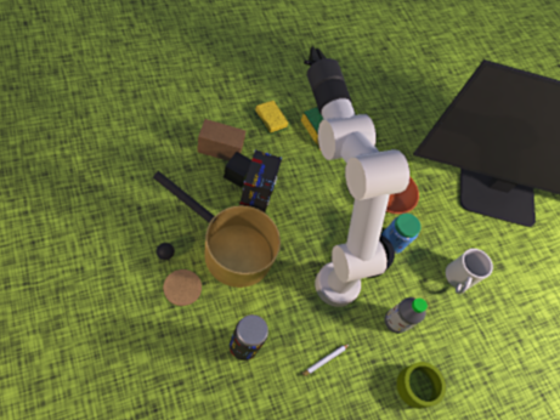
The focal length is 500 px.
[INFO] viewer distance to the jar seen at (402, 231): 120 centimetres
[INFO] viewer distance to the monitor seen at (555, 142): 122 centimetres
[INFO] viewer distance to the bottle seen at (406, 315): 110 centimetres
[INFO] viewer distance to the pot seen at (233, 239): 121 centimetres
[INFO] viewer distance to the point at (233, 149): 128 centimetres
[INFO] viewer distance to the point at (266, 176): 112 centimetres
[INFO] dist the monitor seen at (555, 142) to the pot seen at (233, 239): 81 centimetres
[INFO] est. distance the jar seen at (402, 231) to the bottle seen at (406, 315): 20 centimetres
